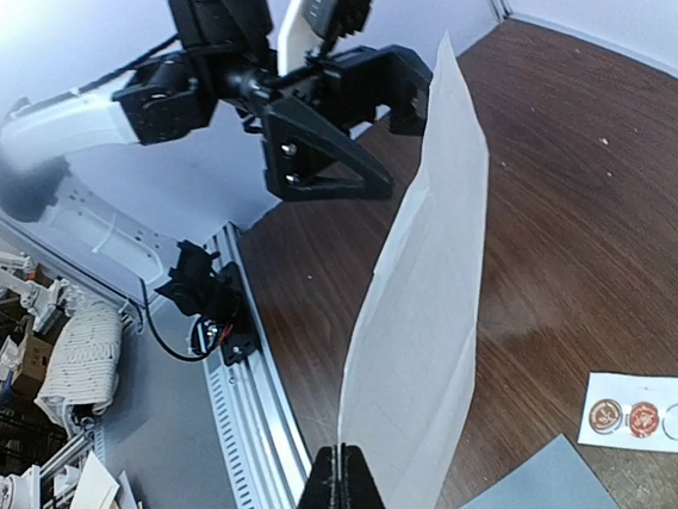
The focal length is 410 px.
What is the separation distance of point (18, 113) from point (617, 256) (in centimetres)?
64.8

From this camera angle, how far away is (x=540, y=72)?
0.54m

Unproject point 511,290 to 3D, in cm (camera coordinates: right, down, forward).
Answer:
(18.7, 3.9, 41.0)

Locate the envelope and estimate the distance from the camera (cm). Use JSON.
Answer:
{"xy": [541, 502], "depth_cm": 28.3}

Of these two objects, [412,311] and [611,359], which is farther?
[611,359]

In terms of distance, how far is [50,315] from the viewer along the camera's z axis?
3.703ft

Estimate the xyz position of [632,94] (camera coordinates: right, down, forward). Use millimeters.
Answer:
(406, -218, 427)

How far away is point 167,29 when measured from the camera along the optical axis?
0.52 meters

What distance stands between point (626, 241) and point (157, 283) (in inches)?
22.90

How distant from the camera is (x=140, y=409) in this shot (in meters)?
0.65

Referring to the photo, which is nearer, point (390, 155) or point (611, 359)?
point (611, 359)

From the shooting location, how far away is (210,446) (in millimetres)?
519

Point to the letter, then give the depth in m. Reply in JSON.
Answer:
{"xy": [422, 287], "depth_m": 0.125}

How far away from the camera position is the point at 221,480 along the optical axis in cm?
47.5

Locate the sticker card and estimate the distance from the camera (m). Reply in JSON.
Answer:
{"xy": [642, 413], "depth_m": 0.269}

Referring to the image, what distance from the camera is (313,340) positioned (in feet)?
1.72

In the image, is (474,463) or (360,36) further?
(360,36)

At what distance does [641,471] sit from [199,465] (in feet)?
1.79

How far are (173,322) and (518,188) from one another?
25.14 inches

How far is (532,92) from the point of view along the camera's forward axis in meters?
0.53
